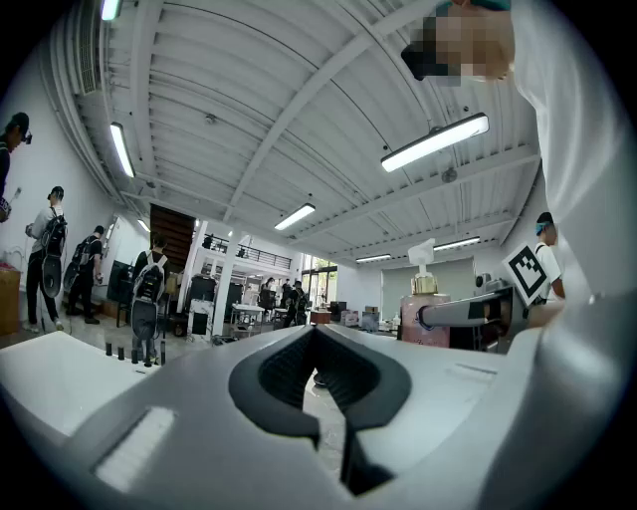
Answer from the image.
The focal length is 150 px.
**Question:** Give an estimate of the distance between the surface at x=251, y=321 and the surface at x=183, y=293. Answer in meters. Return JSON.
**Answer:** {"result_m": 1.880}

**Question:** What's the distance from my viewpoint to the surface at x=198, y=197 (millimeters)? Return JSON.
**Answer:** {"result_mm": 2660}

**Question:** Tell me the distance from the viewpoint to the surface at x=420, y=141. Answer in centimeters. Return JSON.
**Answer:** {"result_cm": 105.0}

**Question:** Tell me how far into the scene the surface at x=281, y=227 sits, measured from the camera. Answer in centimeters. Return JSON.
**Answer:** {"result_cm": 307.8}

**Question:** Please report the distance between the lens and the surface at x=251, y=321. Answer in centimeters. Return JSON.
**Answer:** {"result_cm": 372.4}

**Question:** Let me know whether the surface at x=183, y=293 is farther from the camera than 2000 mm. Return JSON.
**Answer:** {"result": true}

